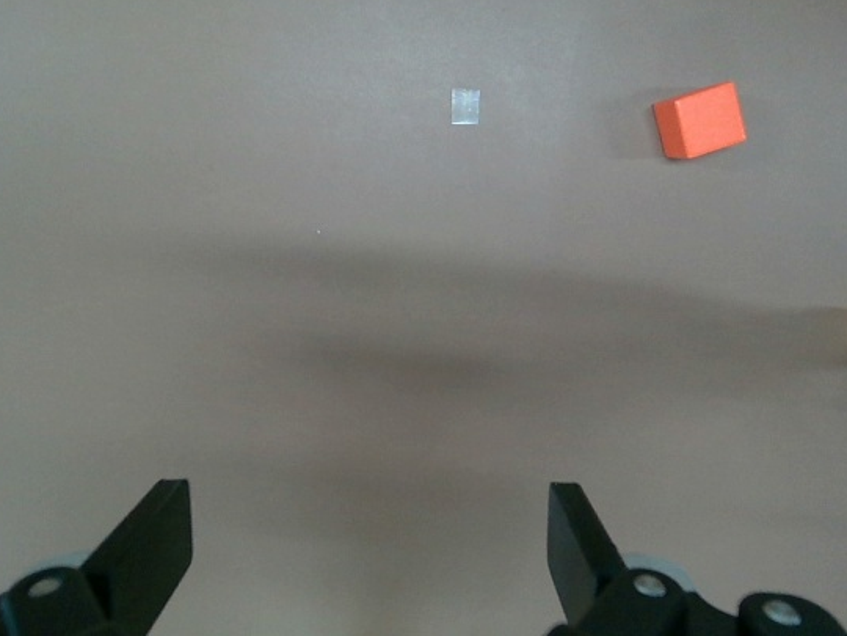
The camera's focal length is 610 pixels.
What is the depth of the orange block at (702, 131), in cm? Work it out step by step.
Physical size: about 5.2 cm
Opposite edges: (692, 91), (709, 153)
Size in pixels = sqrt((709 - 692)^2 + (153 - 91)^2) = 64 px
Distance = focal length * physical size / size in pixels = 610 * 5.2 / 64 = 49.6 cm
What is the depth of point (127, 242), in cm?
56.5
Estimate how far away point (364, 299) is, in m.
0.57
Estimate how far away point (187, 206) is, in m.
0.56
